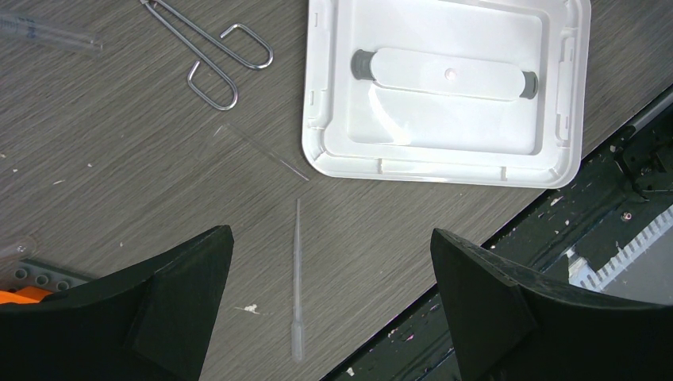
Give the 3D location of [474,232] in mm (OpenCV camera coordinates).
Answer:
(145, 44, 360)

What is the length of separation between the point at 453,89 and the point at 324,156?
0.150m

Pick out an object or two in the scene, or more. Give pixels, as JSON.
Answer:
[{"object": "clear pipette", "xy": [298, 279]}, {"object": "thin clear glass rod", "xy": [262, 152]}]

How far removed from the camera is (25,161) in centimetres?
28.3

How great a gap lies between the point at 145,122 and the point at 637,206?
1.741 feet

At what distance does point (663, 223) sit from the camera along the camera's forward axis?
1.318ft

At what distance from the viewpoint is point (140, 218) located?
11.83 inches

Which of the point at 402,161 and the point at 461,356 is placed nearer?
the point at 461,356

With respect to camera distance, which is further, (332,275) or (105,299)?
(332,275)

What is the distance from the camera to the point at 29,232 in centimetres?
28.5

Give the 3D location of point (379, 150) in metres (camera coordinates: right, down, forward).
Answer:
(0.042, -0.039, 0.332)

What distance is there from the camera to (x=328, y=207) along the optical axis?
33.1 cm

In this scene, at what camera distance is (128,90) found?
11.63 inches

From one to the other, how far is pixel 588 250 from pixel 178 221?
43.5 centimetres

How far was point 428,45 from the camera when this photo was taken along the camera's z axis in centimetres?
34.1

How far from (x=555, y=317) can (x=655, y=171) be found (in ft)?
1.495

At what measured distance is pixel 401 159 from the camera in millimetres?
336

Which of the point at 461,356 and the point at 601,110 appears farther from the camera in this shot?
the point at 601,110
